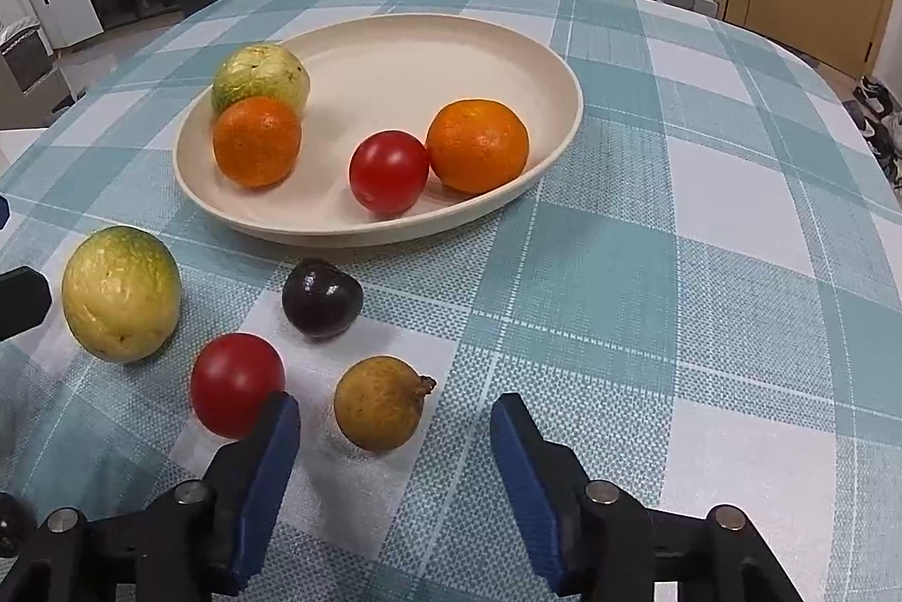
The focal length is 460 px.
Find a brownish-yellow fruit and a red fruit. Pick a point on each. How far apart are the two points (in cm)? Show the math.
Brownish-yellow fruit: at (381, 392), depth ≈ 11.4 cm
Red fruit: at (237, 372), depth ≈ 12.0 cm
Difference in the image plane ≈ 4.0 cm
Depth difference = 12.0 − 11.4 = 0.6 cm
Distance = √(difference in the image plane² + depth difference²) = √(4.0² + 0.6²) = 4.0 cm
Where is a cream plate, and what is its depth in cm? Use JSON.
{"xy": [390, 71], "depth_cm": 24.5}
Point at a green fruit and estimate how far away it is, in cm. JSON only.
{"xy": [122, 288], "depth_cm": 12.6}
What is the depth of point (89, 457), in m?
0.133
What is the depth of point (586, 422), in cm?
12.3
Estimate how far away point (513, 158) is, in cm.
15.8
